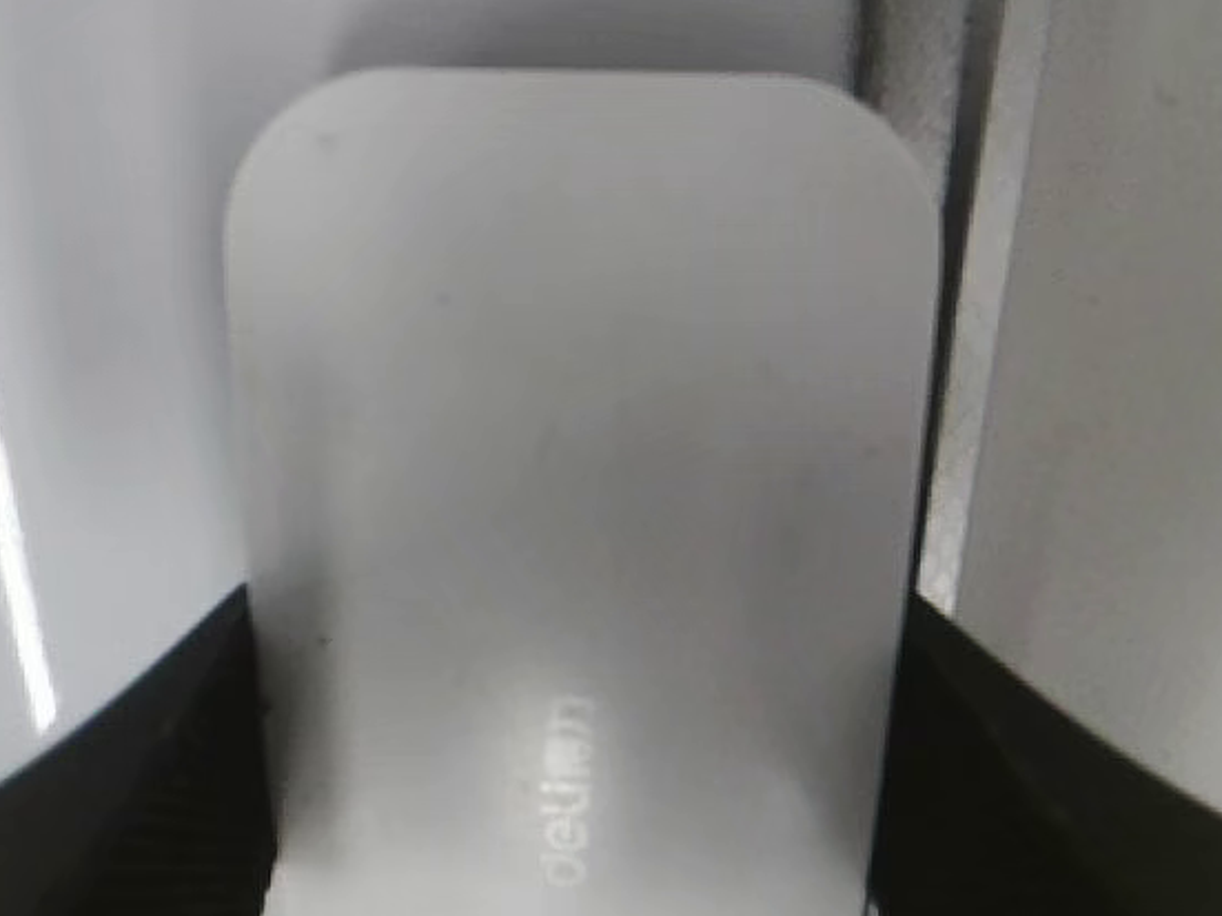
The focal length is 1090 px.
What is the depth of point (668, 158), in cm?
8.8
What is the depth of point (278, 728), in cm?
10.5
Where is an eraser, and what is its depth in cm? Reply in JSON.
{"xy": [575, 418], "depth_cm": 9.4}
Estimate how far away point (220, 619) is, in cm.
10.5
